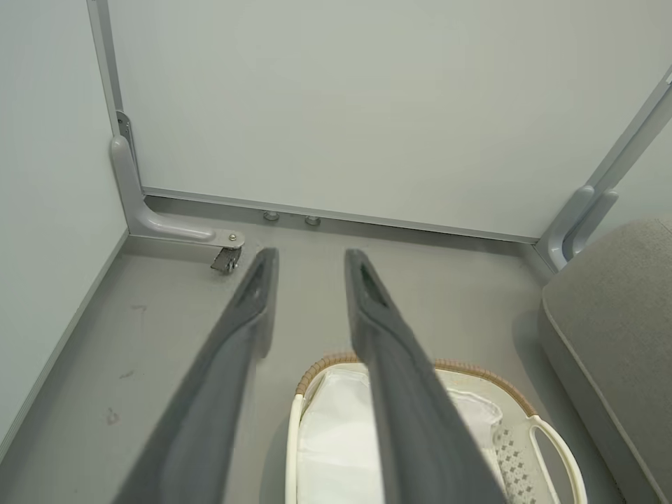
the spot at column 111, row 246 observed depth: 52.3 cm
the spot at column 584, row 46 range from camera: 58.1 cm
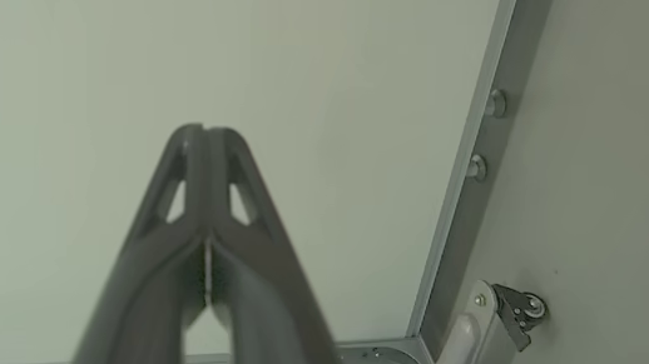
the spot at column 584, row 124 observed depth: 74.6 cm
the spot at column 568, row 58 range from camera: 76.1 cm
